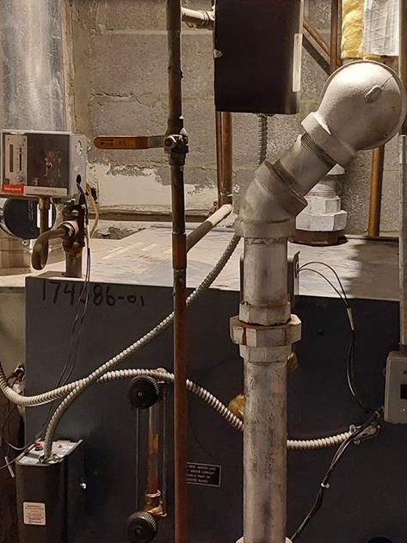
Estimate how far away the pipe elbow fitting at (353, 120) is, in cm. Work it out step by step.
Opposite edges: (313, 145), (395, 74)
Actual size ≈ 14.7 cm
Apparent size = √((395 - 313)² + (145 - 74)²) = 108 px
Focal length ≈ 920 px
Distance from the camera = focal length × actual size / apparent size = 920 × 14.7 / 108 = 125.2 cm
